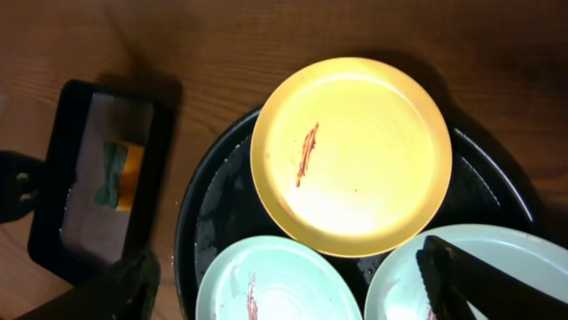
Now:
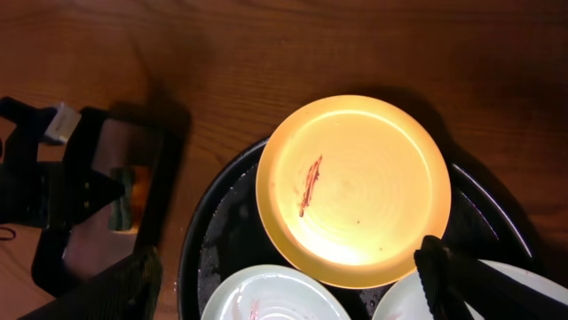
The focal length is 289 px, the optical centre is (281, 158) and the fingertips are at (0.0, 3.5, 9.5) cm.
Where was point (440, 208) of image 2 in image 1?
[440, 175]
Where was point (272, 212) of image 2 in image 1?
[268, 183]
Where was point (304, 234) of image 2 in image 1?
[301, 204]
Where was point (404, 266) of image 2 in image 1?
[402, 233]
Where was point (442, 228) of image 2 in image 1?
[442, 194]
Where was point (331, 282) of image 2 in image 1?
[329, 251]
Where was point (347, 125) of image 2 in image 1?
[344, 90]
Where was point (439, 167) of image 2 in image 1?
[441, 132]
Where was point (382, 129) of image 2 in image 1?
[382, 93]
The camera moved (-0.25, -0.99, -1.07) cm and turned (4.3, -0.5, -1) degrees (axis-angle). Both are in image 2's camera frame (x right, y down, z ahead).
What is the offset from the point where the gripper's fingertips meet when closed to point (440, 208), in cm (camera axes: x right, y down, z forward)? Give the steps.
Same point in image 1: (440, 175)
Lens distortion: small
Corrected for the turn = (440, 175) rotated by (-4.3, 0.5, 1) degrees = (444, 200)
Parallax in y = 200 − 208 = -8 px, too small to triangulate
Depth ≈ 25.2 cm
Right of the camera = (x − centre x) × depth / focal length = (440 − 281) × 25.2 / 289 = 13.9 cm
Down from the camera = (y − centre y) × depth / focal length = (208 − 158) × 25.2 / 289 = 4.4 cm
From the fingertips = (right, down, depth) − fingertips = (13.9, 4.4, 25.2) − (0.0, 3.5, 9.5) = (13.9, 0.9, 15.7) cm
Would closing now pinch that exact spot? no
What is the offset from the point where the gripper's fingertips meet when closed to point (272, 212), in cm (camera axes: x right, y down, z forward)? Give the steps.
Same point in image 1: (268, 183)
Lens distortion: small
Corrected for the turn = (268, 183) rotated by (-4.3, 0.5, 1) degrees = (270, 205)
Parallax in y = 205 − 212 = -7 px, too small to triangulate
Depth ≈ 32.2 cm
Right of the camera = (x − centre x) × depth / focal length = (272 − 281) × 32.2 / 289 = -1.0 cm
Down from the camera = (y − centre y) × depth / focal length = (212 − 158) × 32.2 / 289 = 6.0 cm
From the fingertips = (right, down, depth) − fingertips = (-1.0, 6.0, 32.2) − (0.0, 3.5, 9.5) = (-1.0, 2.5, 22.7) cm
Would closing now pinch that exact spot? no
